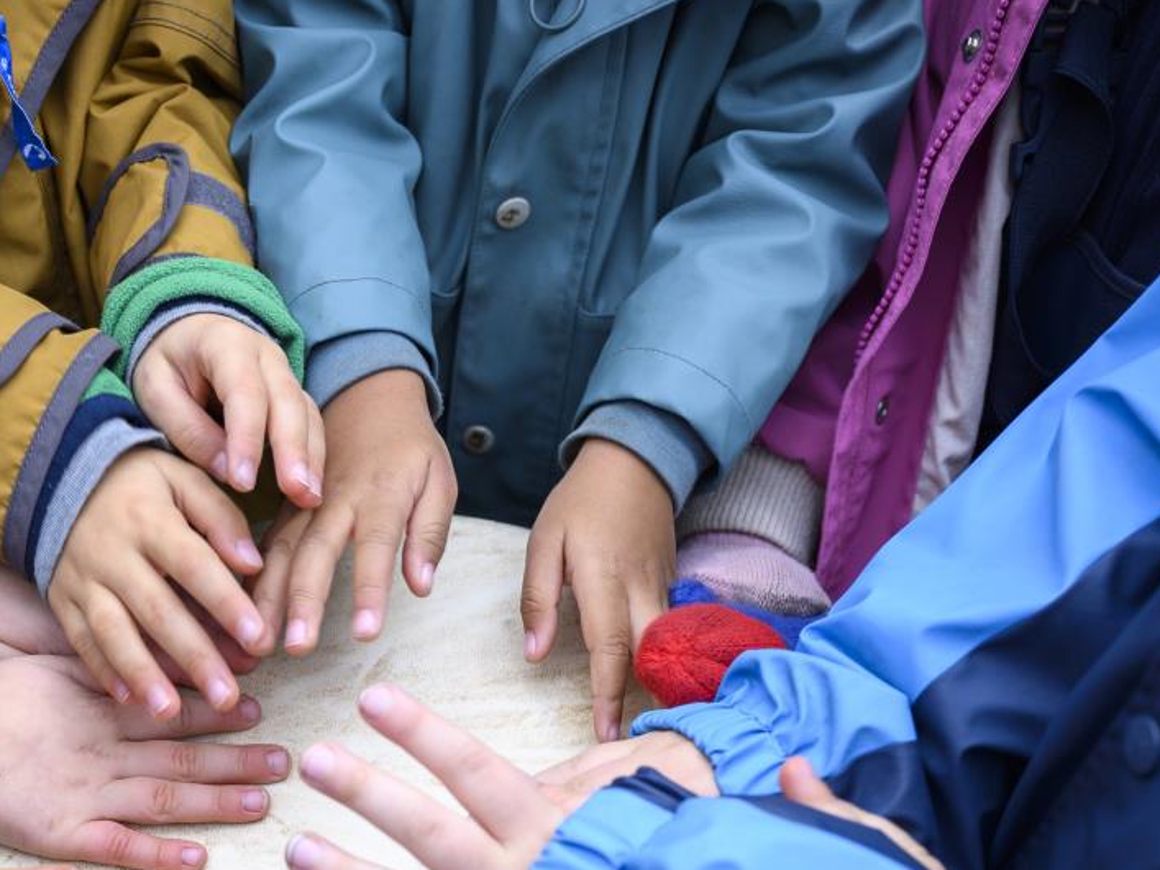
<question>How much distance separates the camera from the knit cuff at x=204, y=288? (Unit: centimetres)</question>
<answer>It's roughly 64.6 cm from the lens.</answer>
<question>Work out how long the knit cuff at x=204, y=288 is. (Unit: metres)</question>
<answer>Approximately 0.073 m.</answer>
